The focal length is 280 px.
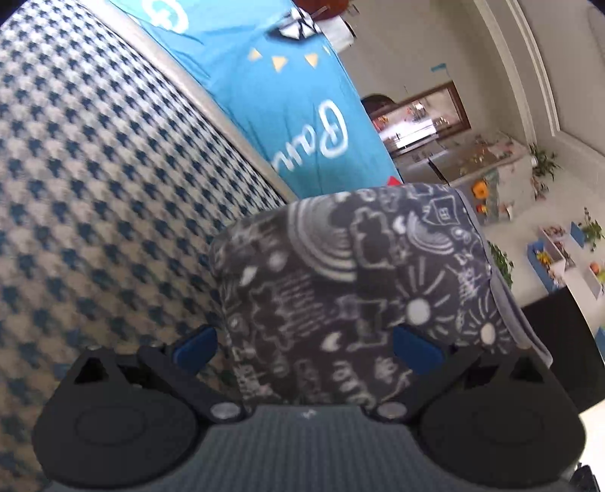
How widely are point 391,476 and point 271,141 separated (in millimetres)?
392

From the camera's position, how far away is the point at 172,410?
5.6cm

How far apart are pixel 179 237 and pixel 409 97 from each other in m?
4.321

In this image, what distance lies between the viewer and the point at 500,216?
7.295ft

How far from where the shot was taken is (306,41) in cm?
28.9

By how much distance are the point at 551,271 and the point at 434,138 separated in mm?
3135

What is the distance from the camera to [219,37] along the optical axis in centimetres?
25.0

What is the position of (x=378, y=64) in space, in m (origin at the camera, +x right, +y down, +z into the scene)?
(0.974, -2.745, 3.146)

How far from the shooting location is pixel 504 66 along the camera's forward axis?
6.774ft

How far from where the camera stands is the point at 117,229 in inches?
6.44

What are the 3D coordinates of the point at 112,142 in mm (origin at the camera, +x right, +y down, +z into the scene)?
(-157, -95, 172)

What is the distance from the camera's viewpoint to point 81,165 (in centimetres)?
14.3

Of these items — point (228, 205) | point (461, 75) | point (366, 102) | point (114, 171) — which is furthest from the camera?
point (461, 75)

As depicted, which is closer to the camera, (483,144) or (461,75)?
(483,144)

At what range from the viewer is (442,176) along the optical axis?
2.259m

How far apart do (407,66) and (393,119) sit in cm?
92.0

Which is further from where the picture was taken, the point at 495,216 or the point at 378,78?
the point at 378,78

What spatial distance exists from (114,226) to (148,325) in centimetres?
7.3

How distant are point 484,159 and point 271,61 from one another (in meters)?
2.473

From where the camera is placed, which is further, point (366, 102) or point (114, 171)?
point (366, 102)

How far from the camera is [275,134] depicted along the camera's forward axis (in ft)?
1.184

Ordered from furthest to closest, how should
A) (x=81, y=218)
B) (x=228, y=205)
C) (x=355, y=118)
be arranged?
(x=355, y=118) > (x=228, y=205) > (x=81, y=218)

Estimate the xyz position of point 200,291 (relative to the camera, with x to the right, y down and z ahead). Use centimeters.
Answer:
(-8.7, 2.5, 21.6)
